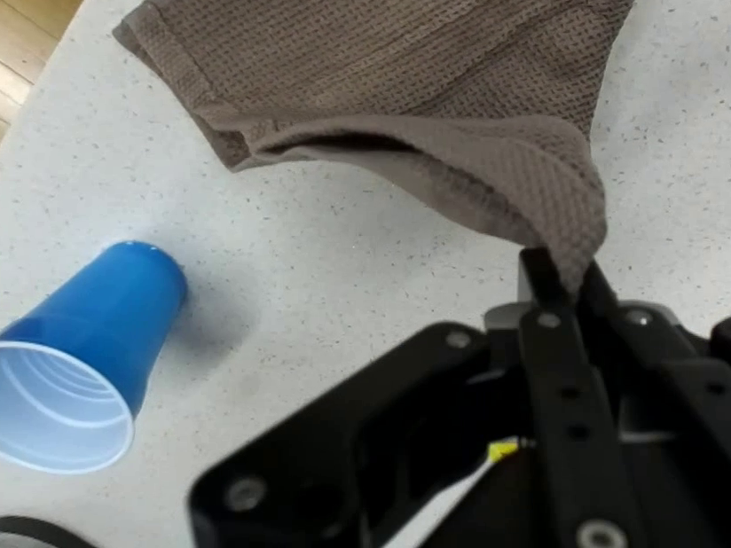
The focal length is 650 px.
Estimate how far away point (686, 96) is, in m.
0.350
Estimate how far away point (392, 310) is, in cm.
43.8
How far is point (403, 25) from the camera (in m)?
0.318
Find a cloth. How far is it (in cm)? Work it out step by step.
Location: (397, 26)
Opposite edges: (131, 11), (597, 96)
Apparent size = sqrt((597 - 131)^2 + (96 - 11)^2) = 474 px
Actual size: about 23.9 cm
Distance = focal length * actual size / apparent size = 650 * 23.9 / 474 = 32.8 cm
